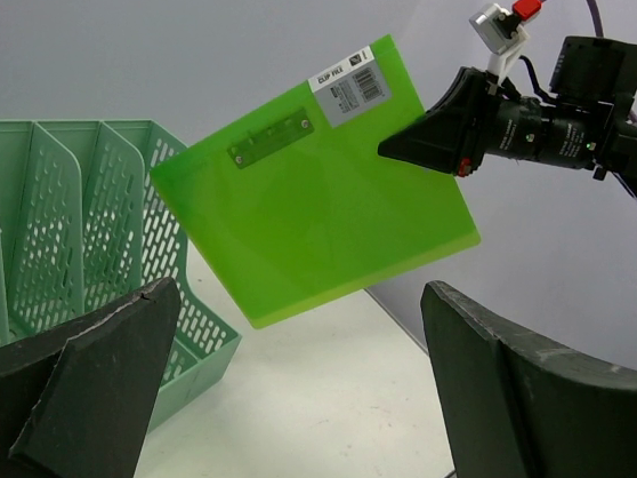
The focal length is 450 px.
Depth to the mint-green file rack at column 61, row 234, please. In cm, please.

approx. 47.4 centimeters

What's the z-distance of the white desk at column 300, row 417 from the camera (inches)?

approx. 25.7 inches

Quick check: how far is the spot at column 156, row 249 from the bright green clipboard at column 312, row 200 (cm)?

approx. 27.2 centimeters

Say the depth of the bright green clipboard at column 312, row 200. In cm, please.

approx. 50.3 centimeters

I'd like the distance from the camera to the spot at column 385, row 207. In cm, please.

approx. 49.5 centimeters

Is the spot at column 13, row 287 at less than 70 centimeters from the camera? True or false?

true

